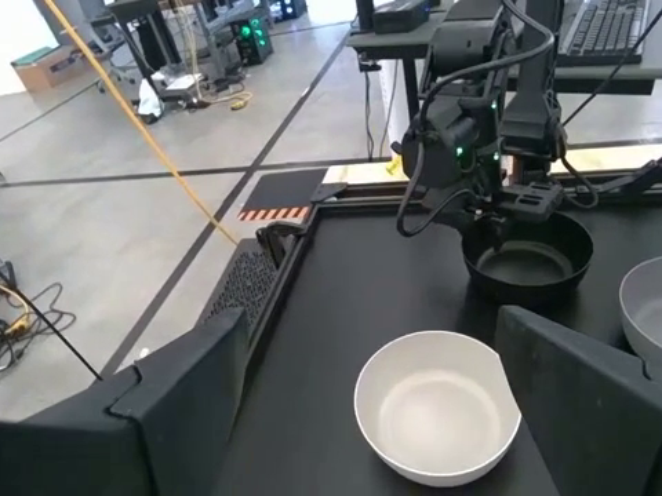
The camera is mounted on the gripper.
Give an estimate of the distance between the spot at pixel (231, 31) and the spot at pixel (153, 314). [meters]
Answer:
roughly 4.05 m
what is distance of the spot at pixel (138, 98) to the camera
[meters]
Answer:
The camera is 4.86 m from the spot at pixel (138, 98).
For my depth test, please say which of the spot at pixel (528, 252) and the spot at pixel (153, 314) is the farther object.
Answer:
The spot at pixel (153, 314), I'd say.
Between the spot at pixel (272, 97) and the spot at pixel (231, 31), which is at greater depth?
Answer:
The spot at pixel (231, 31) is more distant.
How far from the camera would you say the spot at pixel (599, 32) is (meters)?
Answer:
Roughly 0.99 m from the viewpoint.
